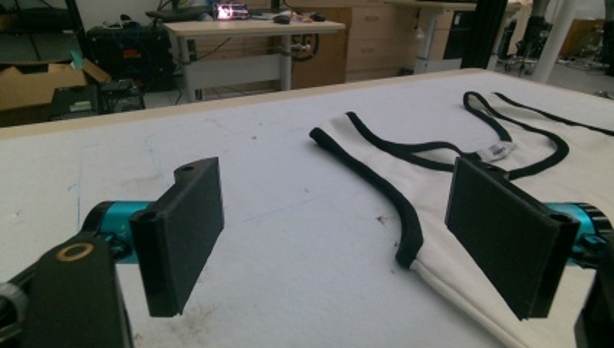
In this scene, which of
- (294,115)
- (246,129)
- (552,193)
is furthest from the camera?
(294,115)

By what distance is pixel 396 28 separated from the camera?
2.726m

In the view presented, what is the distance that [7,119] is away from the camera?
141.7 centimetres

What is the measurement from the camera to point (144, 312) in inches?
5.72

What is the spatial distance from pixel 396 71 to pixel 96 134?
301.7 cm

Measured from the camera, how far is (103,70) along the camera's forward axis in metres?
2.309

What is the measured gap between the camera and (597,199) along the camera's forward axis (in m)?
0.237

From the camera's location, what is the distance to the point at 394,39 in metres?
2.781

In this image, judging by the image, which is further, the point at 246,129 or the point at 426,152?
the point at 246,129

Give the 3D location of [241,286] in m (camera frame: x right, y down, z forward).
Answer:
(-0.034, 0.057, 0.160)

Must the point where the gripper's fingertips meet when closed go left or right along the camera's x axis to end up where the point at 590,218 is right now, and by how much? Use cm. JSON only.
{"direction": "right", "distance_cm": 5.7}

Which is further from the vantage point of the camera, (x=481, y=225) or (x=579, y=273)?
(x=579, y=273)

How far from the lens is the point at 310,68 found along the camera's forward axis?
234.7cm

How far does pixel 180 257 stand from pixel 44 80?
7.262ft

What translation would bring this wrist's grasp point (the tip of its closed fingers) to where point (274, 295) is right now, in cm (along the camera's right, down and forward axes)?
(-2.6, 5.3, 4.3)

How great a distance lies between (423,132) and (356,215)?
170 millimetres

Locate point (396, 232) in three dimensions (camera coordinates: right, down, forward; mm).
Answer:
(56, 37, 198)

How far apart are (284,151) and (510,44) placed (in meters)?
2.387

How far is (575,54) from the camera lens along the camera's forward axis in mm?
3530

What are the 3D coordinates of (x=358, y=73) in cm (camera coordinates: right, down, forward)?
(45.2, -89.1, 277.7)

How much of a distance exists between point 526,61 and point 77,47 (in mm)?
3439

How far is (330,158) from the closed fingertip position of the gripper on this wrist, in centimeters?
16.6

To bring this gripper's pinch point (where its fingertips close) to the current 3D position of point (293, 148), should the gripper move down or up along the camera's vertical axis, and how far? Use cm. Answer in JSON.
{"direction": "up", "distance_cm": 3.1}

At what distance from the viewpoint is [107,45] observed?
2.255 m

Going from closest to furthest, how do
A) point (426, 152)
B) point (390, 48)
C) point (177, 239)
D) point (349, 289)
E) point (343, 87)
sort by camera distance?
point (177, 239), point (349, 289), point (426, 152), point (343, 87), point (390, 48)

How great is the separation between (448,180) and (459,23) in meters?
3.367

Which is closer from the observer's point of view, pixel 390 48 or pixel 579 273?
pixel 579 273
